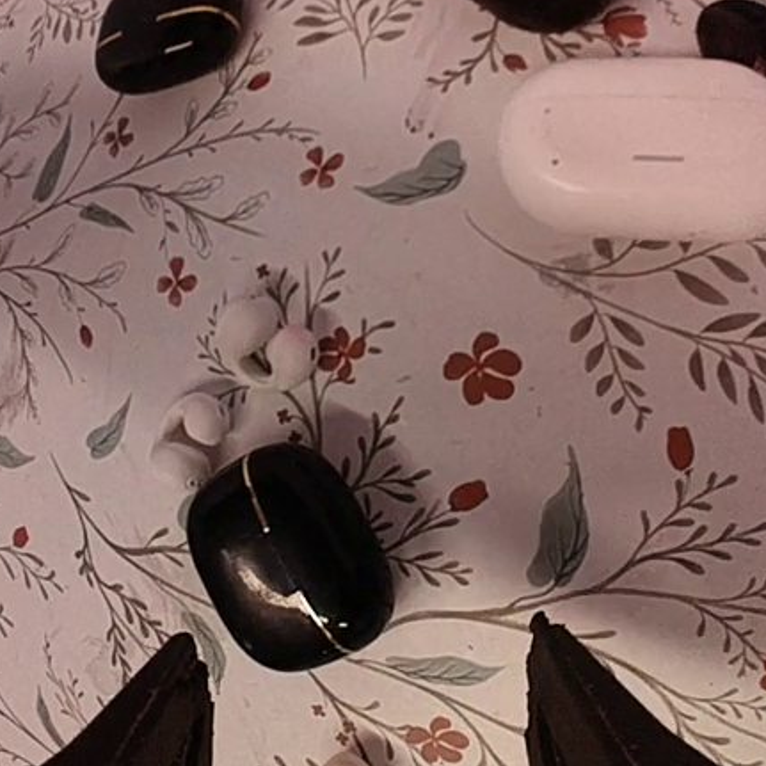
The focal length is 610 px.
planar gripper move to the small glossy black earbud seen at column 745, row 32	0.09 metres to the right, then 0.11 metres up
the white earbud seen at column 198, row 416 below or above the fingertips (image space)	above
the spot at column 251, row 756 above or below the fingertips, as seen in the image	below
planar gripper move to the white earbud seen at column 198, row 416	0.04 metres to the left, then 0.01 metres up
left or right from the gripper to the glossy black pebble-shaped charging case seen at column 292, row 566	left
